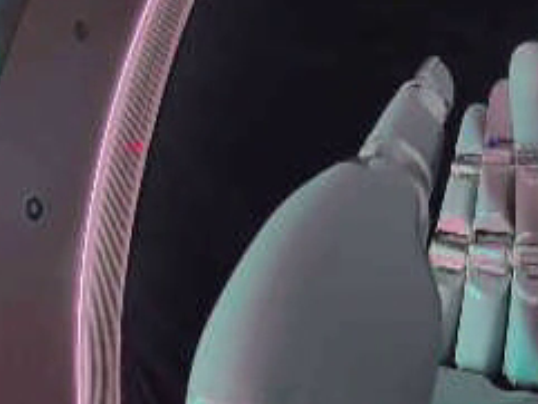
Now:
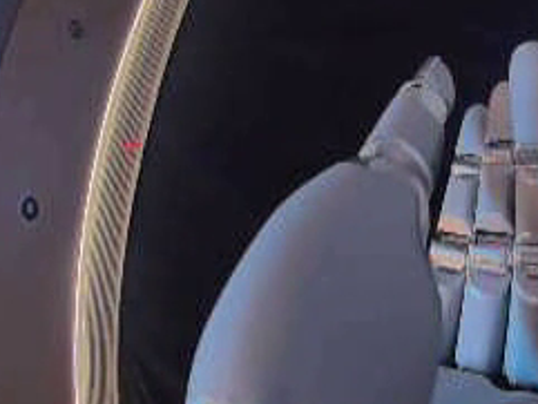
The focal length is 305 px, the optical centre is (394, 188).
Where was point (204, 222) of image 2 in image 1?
[207, 224]
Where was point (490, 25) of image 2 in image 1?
[495, 31]
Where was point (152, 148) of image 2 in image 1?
[156, 149]
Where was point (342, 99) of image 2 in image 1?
[347, 103]
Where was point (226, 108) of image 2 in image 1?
[230, 111]
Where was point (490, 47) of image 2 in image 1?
[490, 50]
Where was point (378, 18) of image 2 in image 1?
[383, 23]
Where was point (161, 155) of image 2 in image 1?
[165, 156]
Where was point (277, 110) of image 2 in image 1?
[282, 114]
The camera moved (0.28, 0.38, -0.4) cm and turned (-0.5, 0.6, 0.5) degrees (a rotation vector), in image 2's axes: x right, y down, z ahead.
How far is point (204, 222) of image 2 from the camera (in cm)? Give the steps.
Same point in image 1: (207, 224)
Lens distortion: too large to triangulate
Estimated depth ~ 88.7 cm
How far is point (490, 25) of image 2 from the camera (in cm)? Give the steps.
Same point in image 1: (495, 31)
Lens distortion: too large to triangulate
Estimated depth ~ 68.2 cm
